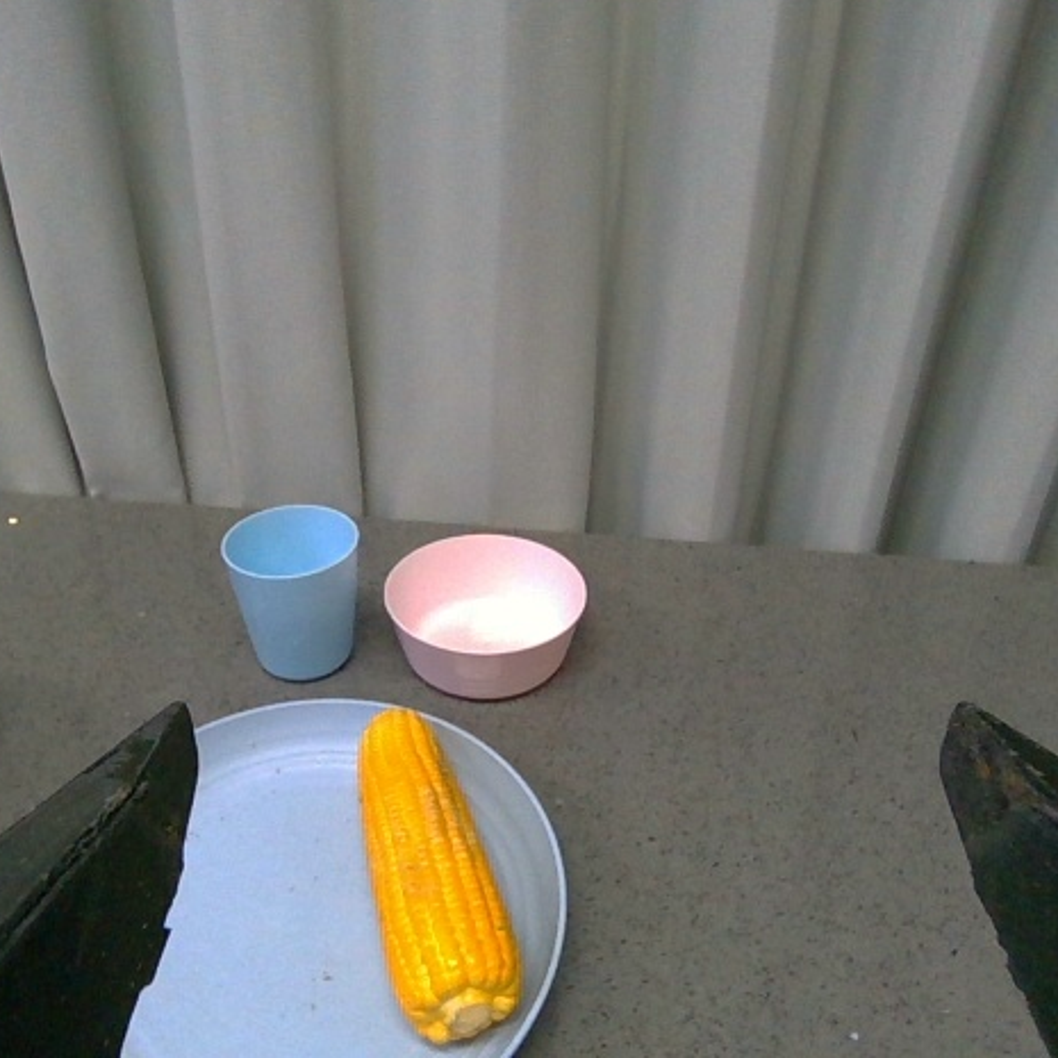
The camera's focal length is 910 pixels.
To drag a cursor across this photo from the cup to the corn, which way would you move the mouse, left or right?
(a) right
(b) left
a
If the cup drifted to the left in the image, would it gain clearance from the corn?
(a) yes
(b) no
a
